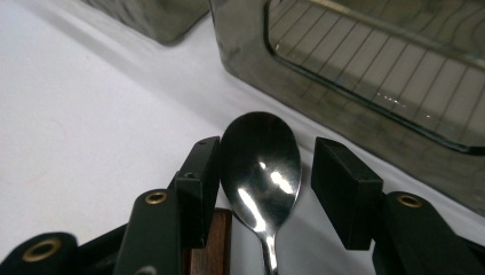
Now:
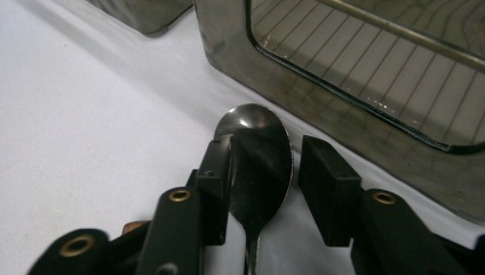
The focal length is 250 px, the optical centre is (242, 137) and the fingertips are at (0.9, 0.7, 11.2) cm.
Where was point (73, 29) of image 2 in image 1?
[94, 41]
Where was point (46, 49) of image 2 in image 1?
[70, 62]
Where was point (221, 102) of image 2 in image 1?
[238, 107]
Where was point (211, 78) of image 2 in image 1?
[227, 84]
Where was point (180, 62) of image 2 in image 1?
[196, 69]
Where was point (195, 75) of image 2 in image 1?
[211, 81]
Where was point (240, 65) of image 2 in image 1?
[256, 71]
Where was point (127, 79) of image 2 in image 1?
[148, 88]
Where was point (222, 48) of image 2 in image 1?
[237, 55]
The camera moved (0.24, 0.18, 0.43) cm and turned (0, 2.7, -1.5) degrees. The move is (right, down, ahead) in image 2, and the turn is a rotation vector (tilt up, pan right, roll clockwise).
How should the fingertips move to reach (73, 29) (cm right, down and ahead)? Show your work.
Match in image 1: (94, 41)
Lens distortion: small
Without the rotation = (94, 41) rotated by (0, -2.7, 1.5) degrees = (80, 34)
Disparity in x = 80 - 73 = 7 px, too small to triangulate
Depth by eye ≈ 16.1 cm
Right of the camera ≈ -11.0 cm
Down from the camera ≈ -7.1 cm
Offset = (right, down, depth) - fingertips = (-11.0, -7.1, 16.1) - (0.9, 0.7, 11.2) = (-11.9, -7.8, 4.9) cm
Between the fingers? no
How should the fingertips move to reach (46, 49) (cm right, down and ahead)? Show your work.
Match in image 1: (70, 62)
Lens distortion: small
Without the rotation = (70, 62) rotated by (0, -2.7, 1.5) degrees = (54, 55)
Disparity in x = 54 - 46 = 8 px, too small to triangulate
Depth by eye ≈ 15.4 cm
Right of the camera = (x - centre x) · depth / focal length = (46 - 242) · 15.4 / 250 = -12.1 cm
Down from the camera = (y - centre y) · depth / focal length = (49 - 137) · 15.4 / 250 = -5.4 cm
Offset = (right, down, depth) - fingertips = (-12.1, -5.4, 15.4) - (0.9, 0.7, 11.2) = (-13.0, -6.1, 4.2) cm
Between the fingers? no
